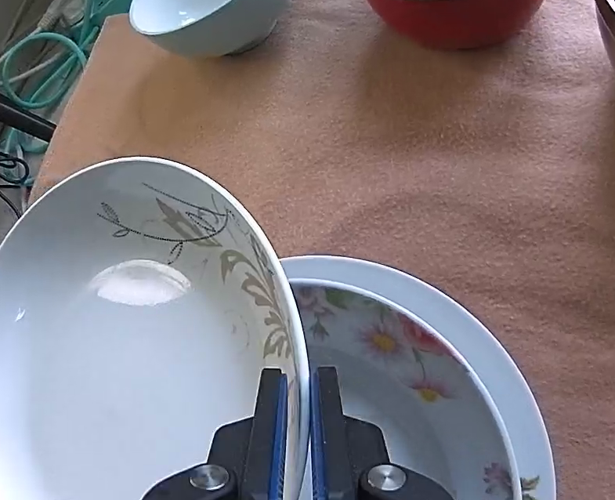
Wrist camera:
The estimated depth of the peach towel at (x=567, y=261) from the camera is 0.178 meters.
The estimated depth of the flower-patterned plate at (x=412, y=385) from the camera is 0.163 meters.
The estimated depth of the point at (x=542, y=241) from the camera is 0.185 meters.
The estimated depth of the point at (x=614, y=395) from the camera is 0.156 meters.
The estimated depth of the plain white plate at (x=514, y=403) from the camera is 0.150 meters.
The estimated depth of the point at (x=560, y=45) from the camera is 0.209 meters.
